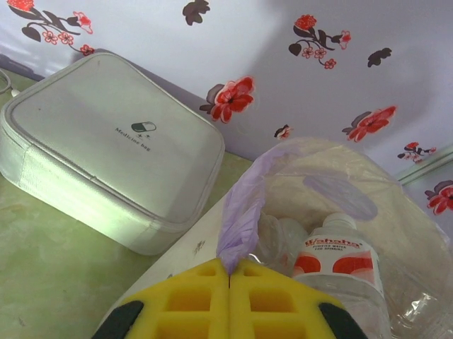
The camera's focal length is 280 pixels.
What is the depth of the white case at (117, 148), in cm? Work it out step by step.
Actual size ≈ 25.8 cm
Edges: (19, 94), (206, 198)
Apparent size = sqrt((206 - 19)^2 + (198 - 94)^2) = 214 px
Depth = focal length * actual size / apparent size = 280 * 25.8 / 214 = 33.8 cm
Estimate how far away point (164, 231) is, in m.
0.338
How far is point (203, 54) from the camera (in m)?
0.461
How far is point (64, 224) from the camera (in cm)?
35.2
